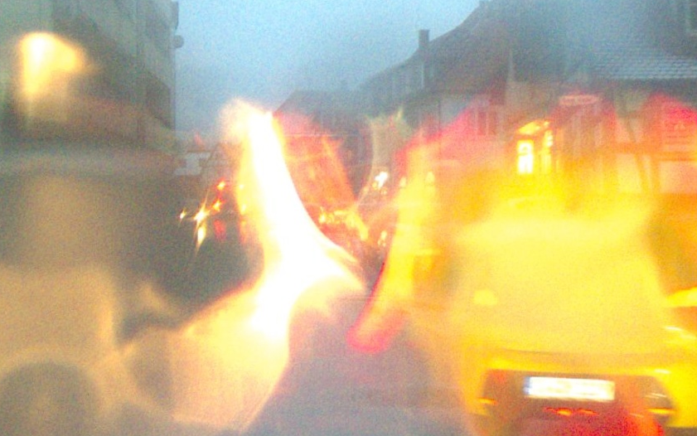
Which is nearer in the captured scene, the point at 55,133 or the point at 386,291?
the point at 386,291

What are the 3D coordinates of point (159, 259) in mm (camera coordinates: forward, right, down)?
(45439, -6412, 1315)

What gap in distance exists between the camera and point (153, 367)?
12537mm

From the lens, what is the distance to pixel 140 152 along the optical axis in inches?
2135

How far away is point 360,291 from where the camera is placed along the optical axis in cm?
2697

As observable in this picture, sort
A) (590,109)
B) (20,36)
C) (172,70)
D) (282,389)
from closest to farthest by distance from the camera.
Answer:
(282,389) → (590,109) → (20,36) → (172,70)

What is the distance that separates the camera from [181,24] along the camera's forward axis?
63.8m

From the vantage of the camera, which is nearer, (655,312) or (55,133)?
(655,312)

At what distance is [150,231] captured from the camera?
45475 millimetres

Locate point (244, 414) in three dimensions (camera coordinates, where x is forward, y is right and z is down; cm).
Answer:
(932, -72, 130)

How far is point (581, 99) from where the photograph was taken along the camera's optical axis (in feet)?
81.3

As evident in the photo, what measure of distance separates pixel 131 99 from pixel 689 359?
150ft

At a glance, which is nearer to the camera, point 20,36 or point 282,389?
point 282,389

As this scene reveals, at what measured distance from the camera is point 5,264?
30.4m

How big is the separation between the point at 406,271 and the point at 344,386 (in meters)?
16.0

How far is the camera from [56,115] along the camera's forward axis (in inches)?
1434

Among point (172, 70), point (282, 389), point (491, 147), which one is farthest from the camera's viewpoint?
point (491, 147)

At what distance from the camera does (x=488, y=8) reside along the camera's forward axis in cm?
2474

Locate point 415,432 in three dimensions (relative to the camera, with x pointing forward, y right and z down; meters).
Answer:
(7.94, 0.40, 1.21)

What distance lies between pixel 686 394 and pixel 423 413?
1.53 meters

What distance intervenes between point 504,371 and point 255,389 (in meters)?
3.40

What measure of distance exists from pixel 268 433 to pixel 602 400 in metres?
2.33

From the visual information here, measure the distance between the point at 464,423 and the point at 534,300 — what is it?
806 mm
